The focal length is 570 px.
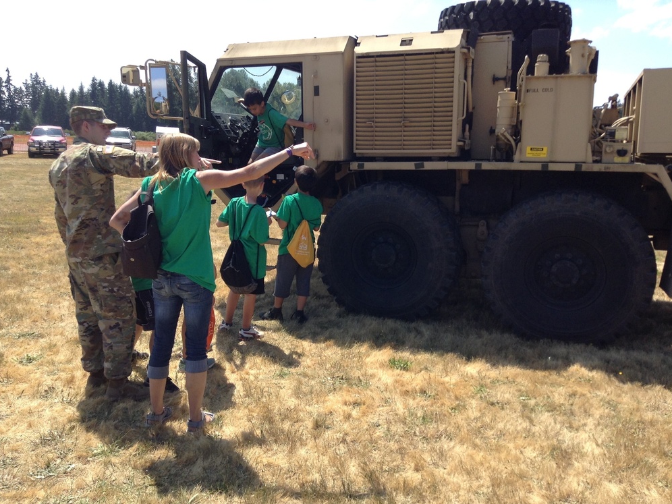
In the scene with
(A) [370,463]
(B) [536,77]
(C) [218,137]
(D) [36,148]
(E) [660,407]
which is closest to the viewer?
(A) [370,463]

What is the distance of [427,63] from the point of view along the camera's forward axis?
5.04 meters

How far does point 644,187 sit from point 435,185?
1.83m

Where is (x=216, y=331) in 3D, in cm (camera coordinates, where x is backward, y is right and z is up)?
(-514, -107, -71)

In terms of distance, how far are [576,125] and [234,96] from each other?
11.3 ft

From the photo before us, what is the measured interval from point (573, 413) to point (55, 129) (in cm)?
2880

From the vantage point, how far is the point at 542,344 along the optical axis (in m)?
4.77

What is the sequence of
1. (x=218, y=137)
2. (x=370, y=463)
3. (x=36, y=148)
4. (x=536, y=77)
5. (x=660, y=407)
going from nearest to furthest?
(x=370, y=463) < (x=660, y=407) < (x=536, y=77) < (x=218, y=137) < (x=36, y=148)

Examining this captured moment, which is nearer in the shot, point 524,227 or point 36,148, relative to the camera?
point 524,227

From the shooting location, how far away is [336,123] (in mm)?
5410

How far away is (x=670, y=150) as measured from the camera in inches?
176

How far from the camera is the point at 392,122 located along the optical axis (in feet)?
17.2

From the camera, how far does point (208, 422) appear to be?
3.50 m

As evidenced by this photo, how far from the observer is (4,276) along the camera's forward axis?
678cm

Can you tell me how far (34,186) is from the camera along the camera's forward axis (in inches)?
617

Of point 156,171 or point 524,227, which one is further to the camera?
point 524,227

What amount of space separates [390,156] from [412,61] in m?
0.87

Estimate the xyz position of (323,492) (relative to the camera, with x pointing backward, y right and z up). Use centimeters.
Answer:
(-283, -6, -119)

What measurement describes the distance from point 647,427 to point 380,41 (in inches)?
150

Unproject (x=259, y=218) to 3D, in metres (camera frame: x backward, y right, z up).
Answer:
(-4.61, -0.62, 0.27)

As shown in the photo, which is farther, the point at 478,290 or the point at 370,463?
the point at 478,290

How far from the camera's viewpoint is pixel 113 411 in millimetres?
3687

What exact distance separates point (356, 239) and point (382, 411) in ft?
6.92
